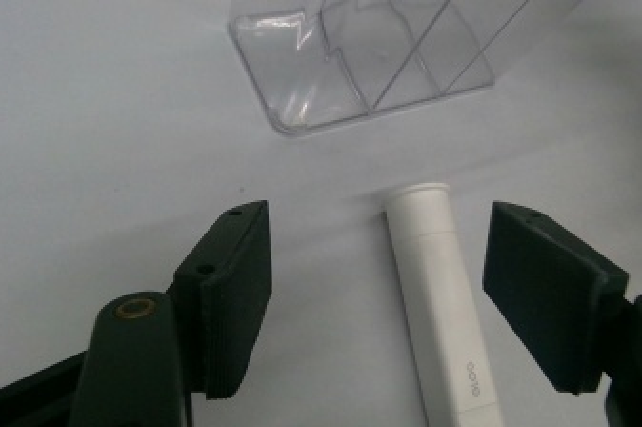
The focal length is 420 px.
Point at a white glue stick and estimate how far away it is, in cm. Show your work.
Location: (461, 405)
Opposite edges: (408, 325), (475, 310)
Span in the image = sqrt((475 - 408)^2 + (325 - 310)^2) = 69 px
Physical span ≈ 2.5 cm
Depth = focal length * physical span / span in the image = 420 * 2.5 / 69 = 15.2 cm
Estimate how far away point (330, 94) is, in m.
0.18
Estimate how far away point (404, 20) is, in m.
0.21
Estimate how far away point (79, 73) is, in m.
0.14
